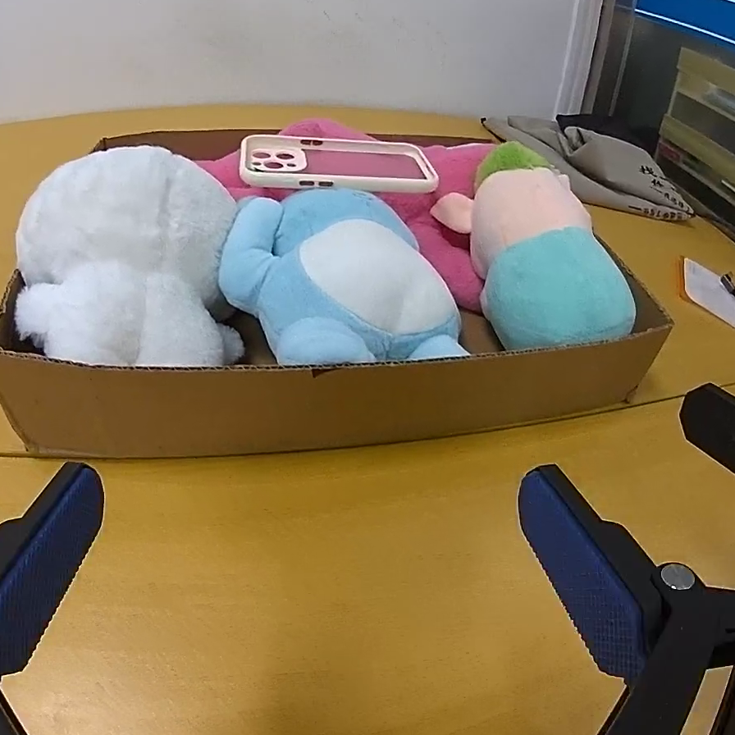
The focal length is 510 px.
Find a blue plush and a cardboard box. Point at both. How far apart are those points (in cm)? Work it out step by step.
Blue plush: at (339, 285), depth ≈ 27.6 cm
Cardboard box: at (65, 407), depth ≈ 24.1 cm
Gap in the image plane ≈ 15.7 cm
Depth gap = 27.6 - 24.1 = 3.5 cm
Straight-line distance = sqrt(gap in the image plane^2 + depth gap^2) = sqrt(15.7^2 + 3.5^2) = 16.1 cm
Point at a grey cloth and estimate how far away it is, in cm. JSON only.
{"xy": [607, 170], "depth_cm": 68.0}
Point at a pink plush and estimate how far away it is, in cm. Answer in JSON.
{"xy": [443, 248], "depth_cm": 40.4}
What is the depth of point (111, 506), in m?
0.26
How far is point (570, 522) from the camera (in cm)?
8.5
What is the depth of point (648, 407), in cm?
34.5
